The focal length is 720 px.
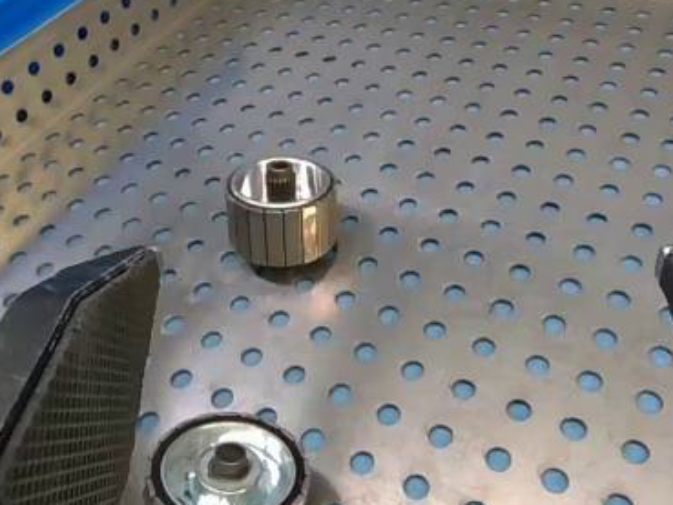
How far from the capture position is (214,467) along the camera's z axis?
15.2 cm

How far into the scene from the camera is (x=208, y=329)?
21.7cm

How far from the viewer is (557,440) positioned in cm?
17.8

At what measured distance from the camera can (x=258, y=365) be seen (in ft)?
0.673

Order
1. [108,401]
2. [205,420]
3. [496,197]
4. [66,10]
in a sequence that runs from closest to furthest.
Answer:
1. [108,401]
2. [205,420]
3. [496,197]
4. [66,10]

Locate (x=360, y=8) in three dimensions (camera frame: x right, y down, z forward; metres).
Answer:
(0.012, -0.120, 0.342)

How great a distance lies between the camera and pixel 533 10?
1.052ft

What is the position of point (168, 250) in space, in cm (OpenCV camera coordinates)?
(-5.7, -0.1, 24.2)

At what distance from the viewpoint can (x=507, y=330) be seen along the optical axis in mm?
202

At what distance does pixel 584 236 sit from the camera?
0.730ft

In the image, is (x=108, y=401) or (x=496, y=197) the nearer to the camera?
(x=108, y=401)

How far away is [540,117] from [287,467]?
0.557 ft

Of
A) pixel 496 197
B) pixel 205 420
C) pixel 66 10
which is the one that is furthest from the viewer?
pixel 66 10

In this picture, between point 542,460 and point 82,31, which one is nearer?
point 542,460

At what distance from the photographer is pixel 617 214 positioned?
22.7 cm

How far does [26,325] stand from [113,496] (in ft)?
0.074

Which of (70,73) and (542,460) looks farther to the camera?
(70,73)

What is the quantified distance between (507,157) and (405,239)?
0.052 m

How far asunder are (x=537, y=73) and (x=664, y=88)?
0.048 m

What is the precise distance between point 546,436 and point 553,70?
0.534 ft

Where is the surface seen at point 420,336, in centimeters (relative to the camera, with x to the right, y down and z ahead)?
(2.4, 2.3, 20.5)

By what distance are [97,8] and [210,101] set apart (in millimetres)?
71

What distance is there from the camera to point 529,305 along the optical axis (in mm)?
207
